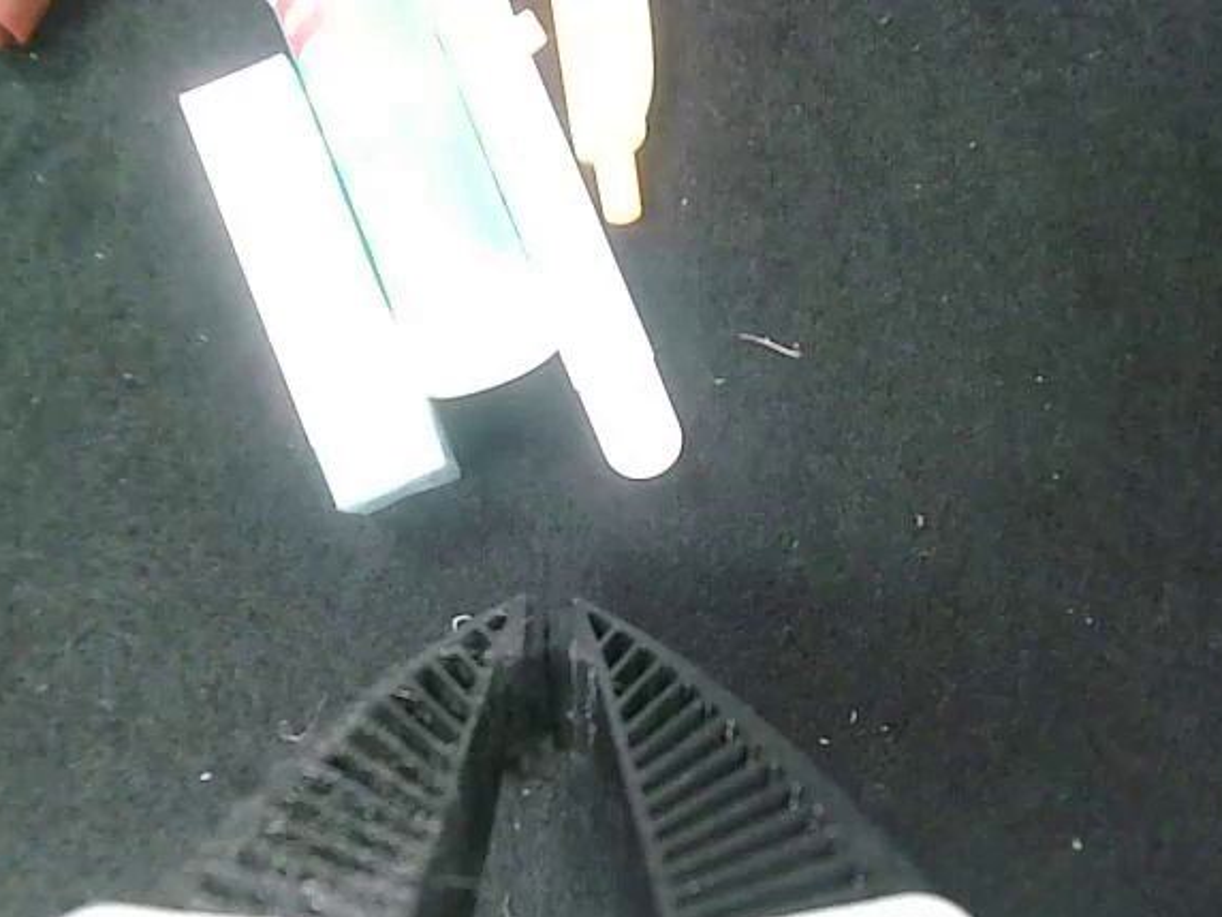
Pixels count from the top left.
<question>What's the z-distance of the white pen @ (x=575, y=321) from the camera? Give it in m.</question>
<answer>0.148m</answer>
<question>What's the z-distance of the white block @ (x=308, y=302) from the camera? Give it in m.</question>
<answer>0.151m</answer>
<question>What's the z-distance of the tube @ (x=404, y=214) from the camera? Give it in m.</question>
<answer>0.151m</answer>
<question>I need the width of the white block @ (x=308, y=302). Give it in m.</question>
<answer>0.018m</answer>
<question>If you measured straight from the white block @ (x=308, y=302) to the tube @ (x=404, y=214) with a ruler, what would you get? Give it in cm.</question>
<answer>2.0cm</answer>
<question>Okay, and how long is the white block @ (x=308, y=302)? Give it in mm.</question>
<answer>72mm</answer>
